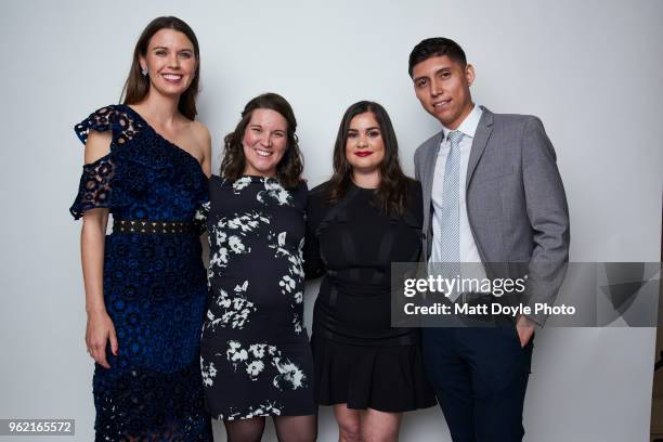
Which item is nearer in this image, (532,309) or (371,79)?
(532,309)

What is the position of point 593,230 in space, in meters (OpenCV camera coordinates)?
(1.40, 0.05, 2.59)

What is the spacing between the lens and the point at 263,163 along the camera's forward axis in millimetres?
1979

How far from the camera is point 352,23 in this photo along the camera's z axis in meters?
2.47

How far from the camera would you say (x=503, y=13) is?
2.49 metres

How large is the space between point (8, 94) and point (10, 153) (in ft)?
0.98

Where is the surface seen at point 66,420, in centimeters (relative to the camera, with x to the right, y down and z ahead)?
(-138, 104, 252)

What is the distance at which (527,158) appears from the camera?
1.73 meters

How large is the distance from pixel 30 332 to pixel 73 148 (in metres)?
0.97

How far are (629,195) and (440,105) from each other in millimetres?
1405

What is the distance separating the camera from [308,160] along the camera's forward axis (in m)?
2.48

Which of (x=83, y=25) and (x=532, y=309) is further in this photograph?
(x=83, y=25)

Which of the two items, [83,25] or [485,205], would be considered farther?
[83,25]

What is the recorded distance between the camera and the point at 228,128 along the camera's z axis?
244 cm

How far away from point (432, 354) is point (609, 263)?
1.34 metres

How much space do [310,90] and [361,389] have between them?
4.78 feet

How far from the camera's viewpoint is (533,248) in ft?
5.94

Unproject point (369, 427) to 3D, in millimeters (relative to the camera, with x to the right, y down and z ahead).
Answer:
(153, 823, 1932)

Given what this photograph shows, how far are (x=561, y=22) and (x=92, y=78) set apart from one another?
2.42 meters

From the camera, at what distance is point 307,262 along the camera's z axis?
84.4 inches

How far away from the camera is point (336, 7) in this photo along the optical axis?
2465 millimetres
